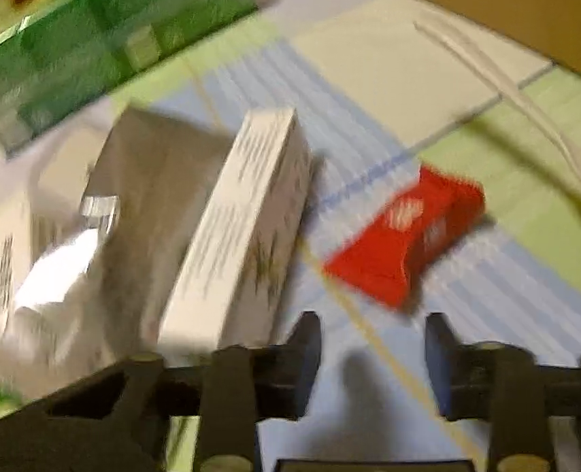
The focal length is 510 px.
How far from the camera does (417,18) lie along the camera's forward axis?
33.5 cm

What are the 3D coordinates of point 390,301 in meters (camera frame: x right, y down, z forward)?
(0.037, 0.025, 0.189)

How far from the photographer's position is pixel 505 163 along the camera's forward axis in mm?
225

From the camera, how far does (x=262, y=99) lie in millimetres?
317

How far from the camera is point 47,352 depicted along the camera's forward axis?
0.173 metres

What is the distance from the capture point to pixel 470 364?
0.101 m

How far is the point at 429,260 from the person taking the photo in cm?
20.1

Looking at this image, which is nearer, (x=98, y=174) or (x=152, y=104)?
(x=98, y=174)

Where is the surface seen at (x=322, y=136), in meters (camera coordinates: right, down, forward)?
(0.017, -0.055, 0.276)

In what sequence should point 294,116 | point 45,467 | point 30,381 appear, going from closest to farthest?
point 45,467 < point 30,381 < point 294,116

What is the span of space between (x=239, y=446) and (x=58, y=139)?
236 mm

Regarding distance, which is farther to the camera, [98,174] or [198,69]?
[198,69]

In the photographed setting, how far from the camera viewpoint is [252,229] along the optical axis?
0.195m

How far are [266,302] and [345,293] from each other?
33 millimetres

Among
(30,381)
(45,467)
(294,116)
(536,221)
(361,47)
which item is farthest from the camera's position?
(361,47)

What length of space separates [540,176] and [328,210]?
4.00 inches

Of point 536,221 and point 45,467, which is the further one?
point 536,221

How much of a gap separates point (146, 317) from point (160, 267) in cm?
2.0

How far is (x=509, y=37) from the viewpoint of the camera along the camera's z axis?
286 mm

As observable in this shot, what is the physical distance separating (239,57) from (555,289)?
27.9cm

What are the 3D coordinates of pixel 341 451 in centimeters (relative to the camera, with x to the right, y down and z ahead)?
(1.6, 7.6, 16.6)

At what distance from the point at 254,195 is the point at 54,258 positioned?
8.5 centimetres

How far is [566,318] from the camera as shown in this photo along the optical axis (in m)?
0.168
